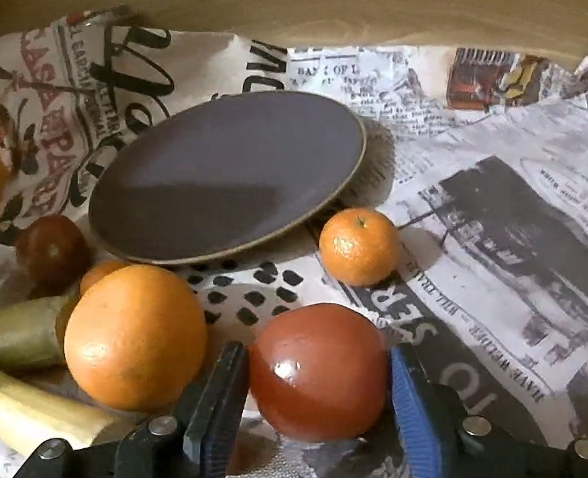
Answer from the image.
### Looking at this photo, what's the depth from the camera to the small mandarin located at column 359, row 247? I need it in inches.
The depth is 6.4 inches.

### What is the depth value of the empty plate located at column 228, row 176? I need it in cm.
About 25.9 centimeters from the camera.

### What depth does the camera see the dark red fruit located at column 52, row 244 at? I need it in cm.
That's 20.3 centimeters.

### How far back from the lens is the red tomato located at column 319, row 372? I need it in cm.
The red tomato located at column 319, row 372 sits about 9.7 centimeters away.

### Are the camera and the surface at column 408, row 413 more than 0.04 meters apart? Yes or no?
Yes

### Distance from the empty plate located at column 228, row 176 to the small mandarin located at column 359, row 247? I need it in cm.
Around 12.9 centimeters.

